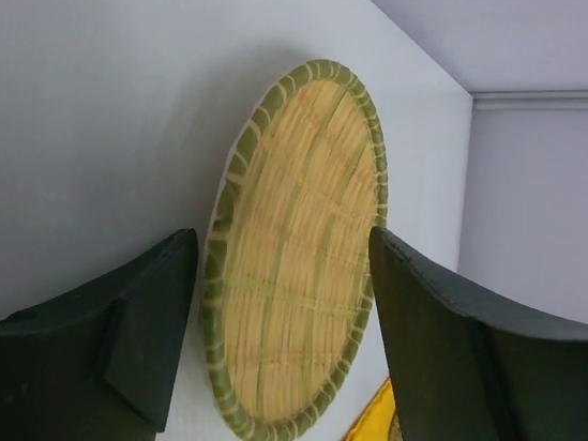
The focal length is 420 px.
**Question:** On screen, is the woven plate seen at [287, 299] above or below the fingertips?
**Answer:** below

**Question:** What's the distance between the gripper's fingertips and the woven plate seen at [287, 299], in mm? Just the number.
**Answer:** 58

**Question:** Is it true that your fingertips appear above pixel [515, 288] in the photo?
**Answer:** yes

